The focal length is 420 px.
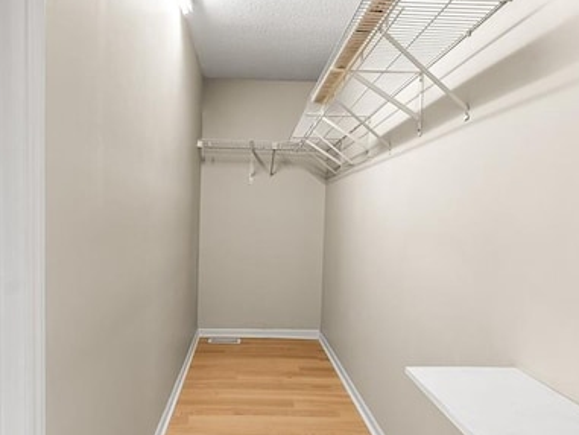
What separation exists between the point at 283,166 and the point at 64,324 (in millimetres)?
3381

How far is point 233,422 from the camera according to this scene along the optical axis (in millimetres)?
2507

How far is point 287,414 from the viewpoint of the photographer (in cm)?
265

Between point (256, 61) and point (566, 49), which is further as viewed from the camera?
point (256, 61)

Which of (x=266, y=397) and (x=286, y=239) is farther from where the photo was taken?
(x=286, y=239)

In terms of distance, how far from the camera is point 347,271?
10.7 feet

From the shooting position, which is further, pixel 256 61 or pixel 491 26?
pixel 256 61

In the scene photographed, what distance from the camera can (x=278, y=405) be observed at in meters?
2.77

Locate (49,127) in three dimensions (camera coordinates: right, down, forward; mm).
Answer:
(-547, -205, 911)

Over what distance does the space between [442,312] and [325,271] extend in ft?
8.38

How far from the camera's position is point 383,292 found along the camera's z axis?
2368 mm

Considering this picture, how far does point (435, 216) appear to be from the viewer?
1.76m

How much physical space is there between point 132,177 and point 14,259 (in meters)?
0.83

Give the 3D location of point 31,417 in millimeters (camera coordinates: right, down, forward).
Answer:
(-552, 426, 852)

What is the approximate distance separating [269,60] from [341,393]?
2725 mm

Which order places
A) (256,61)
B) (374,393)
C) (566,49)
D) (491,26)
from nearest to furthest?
1. (566,49)
2. (491,26)
3. (374,393)
4. (256,61)

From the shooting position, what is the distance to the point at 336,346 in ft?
11.8

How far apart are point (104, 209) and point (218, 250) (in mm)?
2929

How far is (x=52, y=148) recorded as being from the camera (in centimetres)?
93

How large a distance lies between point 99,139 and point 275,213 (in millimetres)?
3050

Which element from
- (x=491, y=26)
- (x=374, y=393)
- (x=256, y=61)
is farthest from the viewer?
(x=256, y=61)

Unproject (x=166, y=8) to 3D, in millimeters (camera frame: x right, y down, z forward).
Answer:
(-666, -1119, 2201)

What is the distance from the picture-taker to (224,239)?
4.20 meters
